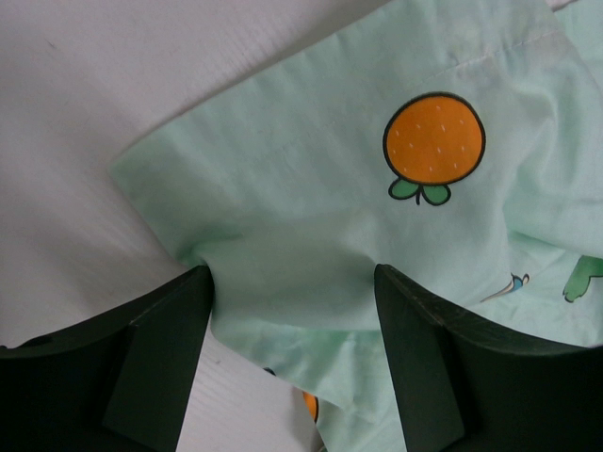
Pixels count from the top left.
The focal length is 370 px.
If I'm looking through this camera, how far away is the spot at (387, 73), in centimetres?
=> The depth of the spot at (387, 73) is 13.6 centimetres.
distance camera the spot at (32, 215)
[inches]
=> The camera is separated from the spot at (32, 215) by 4.7 inches.
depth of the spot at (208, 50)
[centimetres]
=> The spot at (208, 50) sits 12.7 centimetres from the camera.
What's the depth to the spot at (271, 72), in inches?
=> The spot at (271, 72) appears at a camera distance of 5.3 inches.
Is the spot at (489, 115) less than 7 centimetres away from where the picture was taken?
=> No.
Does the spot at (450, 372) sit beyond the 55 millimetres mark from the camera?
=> Yes.
